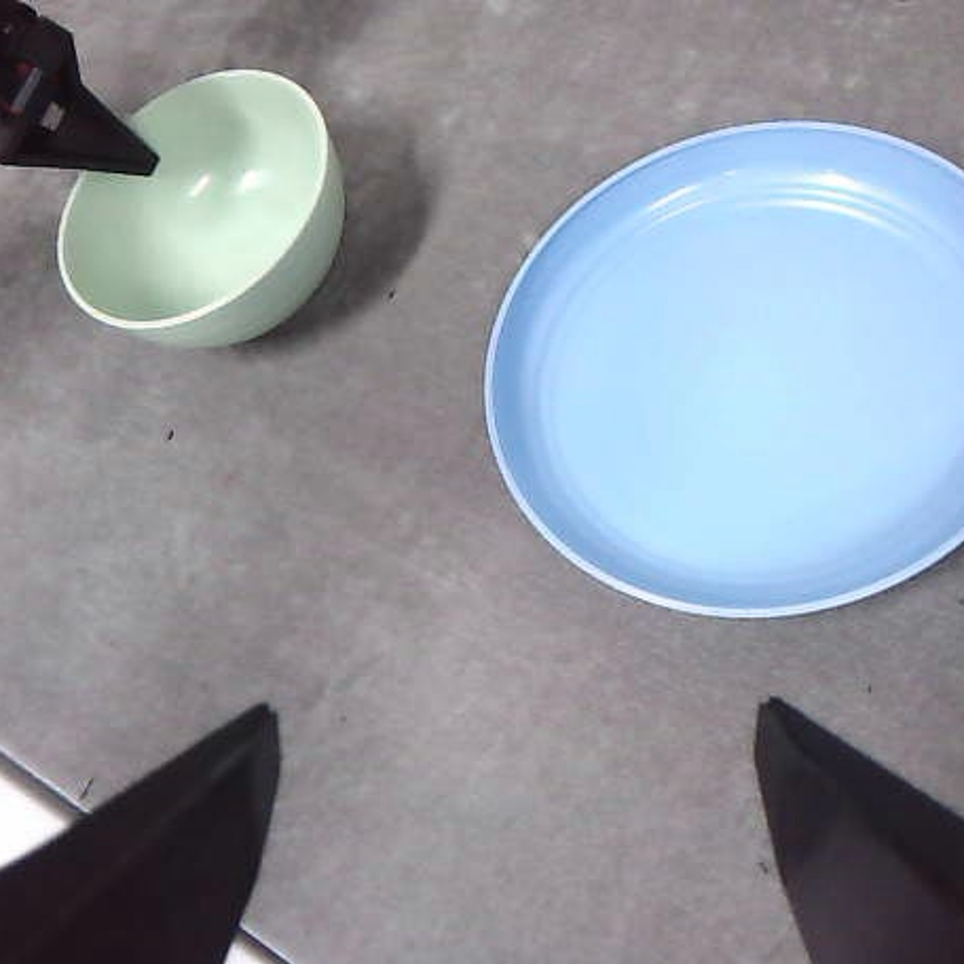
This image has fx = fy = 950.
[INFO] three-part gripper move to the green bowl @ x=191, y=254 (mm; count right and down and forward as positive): [-160, -16, +380]
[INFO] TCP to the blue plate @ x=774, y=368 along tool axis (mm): 253
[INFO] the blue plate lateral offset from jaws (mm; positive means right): +98
